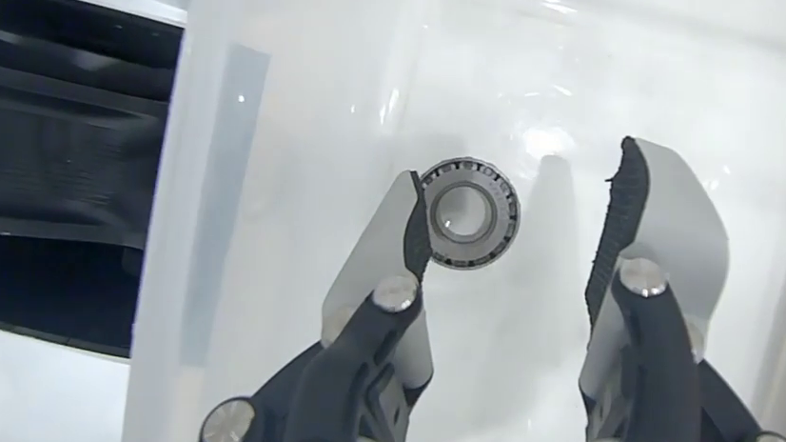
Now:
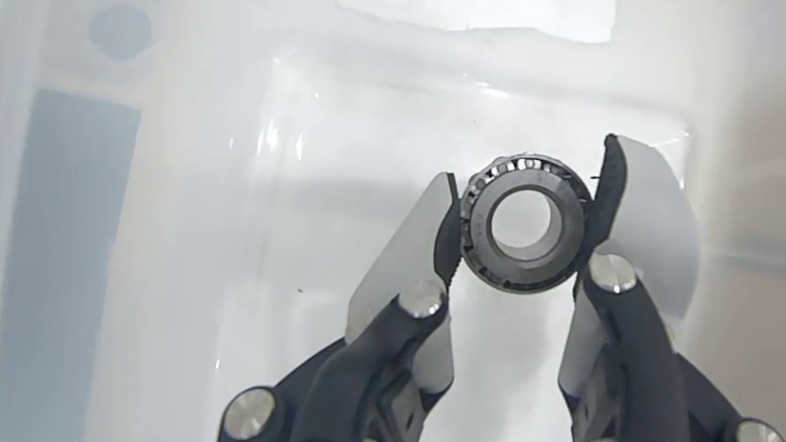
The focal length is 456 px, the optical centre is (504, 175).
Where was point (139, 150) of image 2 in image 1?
[274, 67]
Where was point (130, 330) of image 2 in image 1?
[260, 244]
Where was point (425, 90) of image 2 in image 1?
[559, 21]
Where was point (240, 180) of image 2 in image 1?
[370, 103]
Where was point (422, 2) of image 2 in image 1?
out of view
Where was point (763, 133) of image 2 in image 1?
out of view
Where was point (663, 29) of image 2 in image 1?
out of view
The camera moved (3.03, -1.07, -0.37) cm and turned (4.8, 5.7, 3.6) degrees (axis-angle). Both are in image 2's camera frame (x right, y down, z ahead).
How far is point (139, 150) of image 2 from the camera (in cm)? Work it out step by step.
In image 1: (274, 67)
Lens distortion: too large to triangulate
Estimated depth ≈ 15.6 cm
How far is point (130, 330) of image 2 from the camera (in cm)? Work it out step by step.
In image 1: (260, 244)
Lens distortion: too large to triangulate
Estimated depth ≈ 15.5 cm
